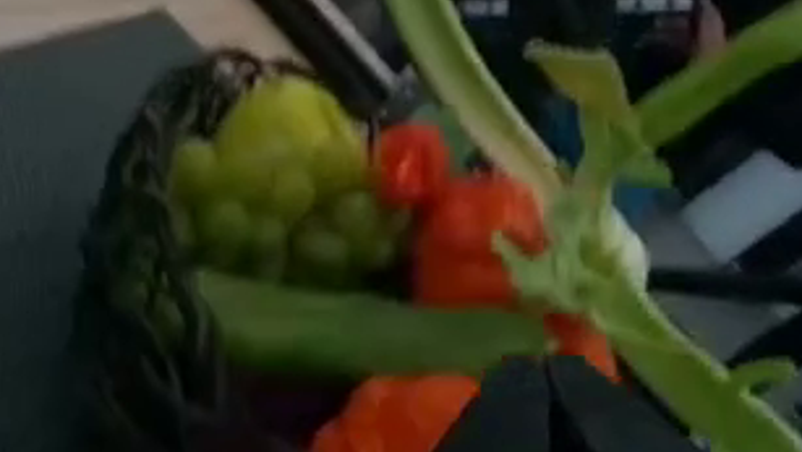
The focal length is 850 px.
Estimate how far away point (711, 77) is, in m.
0.248
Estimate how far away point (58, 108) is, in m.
0.443
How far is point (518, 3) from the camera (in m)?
0.573
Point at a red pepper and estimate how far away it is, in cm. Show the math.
Position in the image: (411, 152)
Endpoints: (374, 164), (448, 164)
Span in pixels = 448 - 374 = 74 px
Real span ≈ 3.3 cm
Distance from the camera = focal length × real span / span in pixels = 850 × 3.3 / 74 = 37.9 cm
